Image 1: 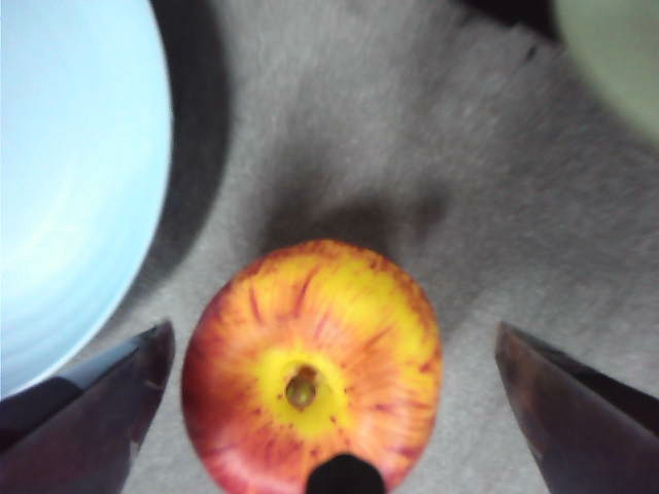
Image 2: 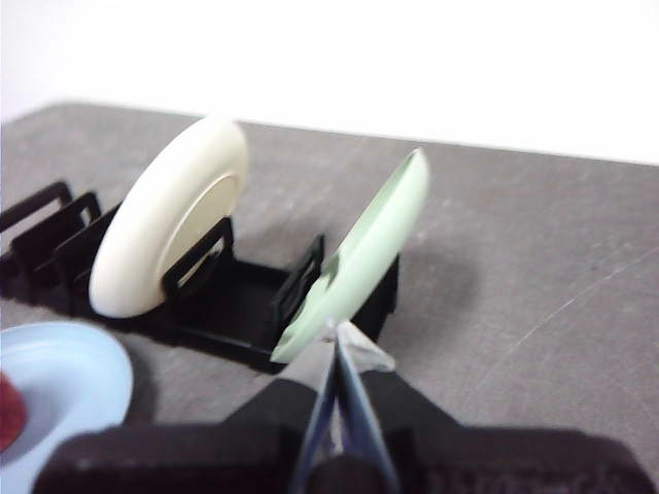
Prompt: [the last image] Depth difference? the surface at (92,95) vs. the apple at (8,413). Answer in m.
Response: ~0.646 m

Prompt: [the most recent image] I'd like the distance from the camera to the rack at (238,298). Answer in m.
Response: ~0.472 m

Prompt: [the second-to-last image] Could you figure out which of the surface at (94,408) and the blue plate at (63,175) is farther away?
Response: the blue plate at (63,175)

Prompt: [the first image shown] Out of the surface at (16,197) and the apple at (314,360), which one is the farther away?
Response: the surface at (16,197)

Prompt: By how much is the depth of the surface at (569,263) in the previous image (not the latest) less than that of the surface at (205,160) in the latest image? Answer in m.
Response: 0.186 m

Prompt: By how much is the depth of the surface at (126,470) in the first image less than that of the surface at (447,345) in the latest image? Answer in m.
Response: 0.309 m

